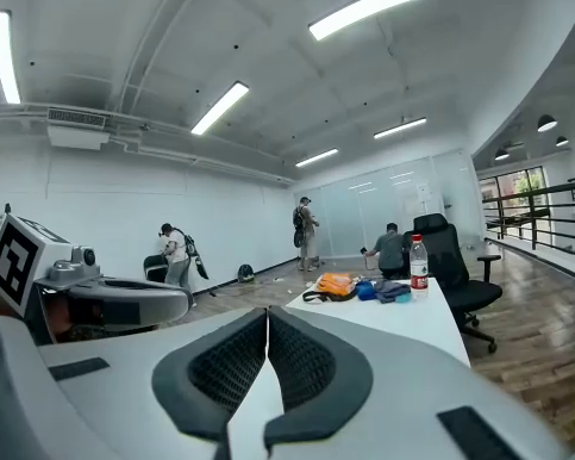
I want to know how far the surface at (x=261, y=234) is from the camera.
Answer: 5.310 m or so.
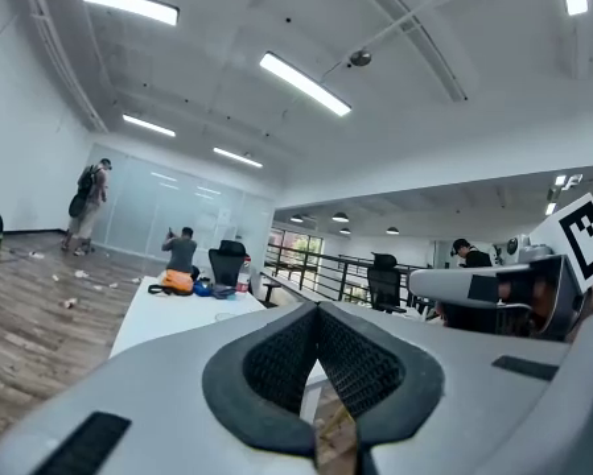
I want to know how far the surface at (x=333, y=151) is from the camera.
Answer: 4.315 m or so.
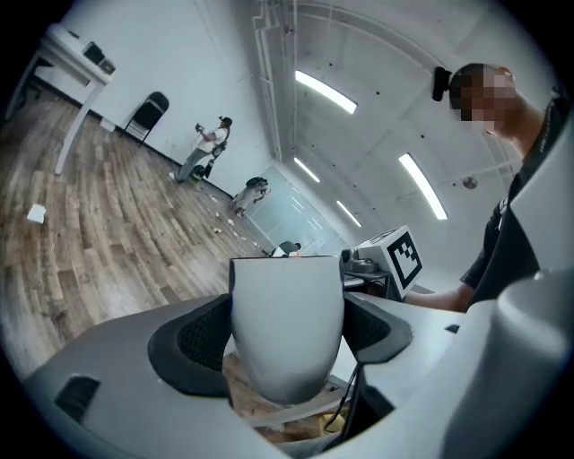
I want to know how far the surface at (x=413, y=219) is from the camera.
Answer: 3.185 m or so.
